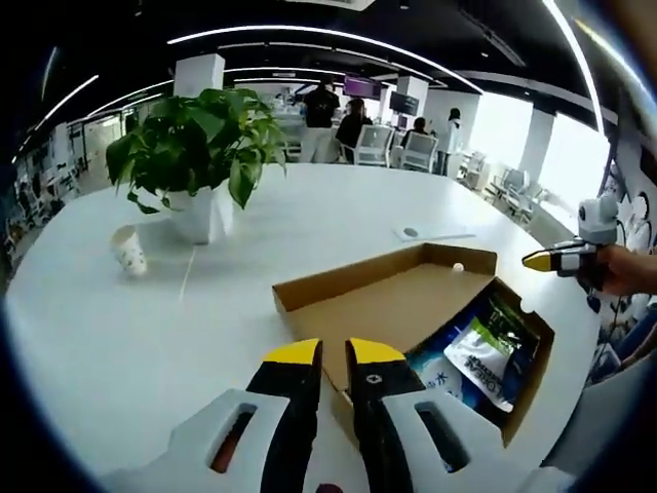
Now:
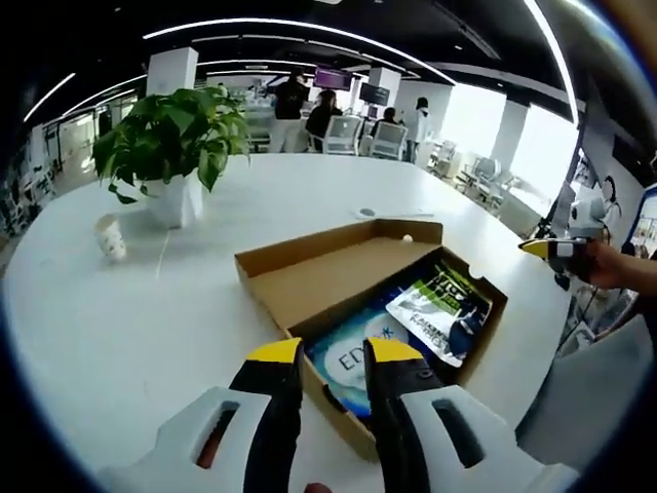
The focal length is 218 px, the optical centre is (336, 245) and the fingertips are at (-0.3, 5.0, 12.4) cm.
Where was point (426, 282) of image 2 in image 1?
[481, 320]
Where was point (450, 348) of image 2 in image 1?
[503, 392]
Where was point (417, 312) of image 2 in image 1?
[473, 354]
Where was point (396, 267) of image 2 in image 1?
[456, 306]
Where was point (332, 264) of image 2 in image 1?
[381, 298]
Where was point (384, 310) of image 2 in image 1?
[441, 353]
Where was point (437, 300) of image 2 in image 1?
[492, 339]
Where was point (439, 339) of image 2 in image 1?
[493, 384]
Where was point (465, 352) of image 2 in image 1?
[515, 395]
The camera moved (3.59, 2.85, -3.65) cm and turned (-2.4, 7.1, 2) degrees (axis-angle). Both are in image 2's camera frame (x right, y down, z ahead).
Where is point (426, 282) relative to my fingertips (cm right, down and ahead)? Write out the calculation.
Match in image 1: (481, 320)
Lens distortion: too large to triangulate
Depth ~ 29.2 cm
Right of the camera ~ 13.0 cm
Down from the camera ~ 5.4 cm
Offset = (right, down, depth) - fingertips = (13.0, 5.4, 29.2) - (-0.3, 5.0, 12.4) = (13.3, 0.4, 16.8) cm
Between the fingers? no
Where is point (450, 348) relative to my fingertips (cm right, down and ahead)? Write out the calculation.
Match in image 1: (503, 392)
Lens distortion: too large to triangulate
Depth ~ 20.6 cm
Right of the camera ~ 13.2 cm
Down from the camera ~ 12.0 cm
Offset = (right, down, depth) - fingertips = (13.2, 12.0, 20.6) - (-0.3, 5.0, 12.4) = (13.5, 7.0, 8.2) cm
Between the fingers? no
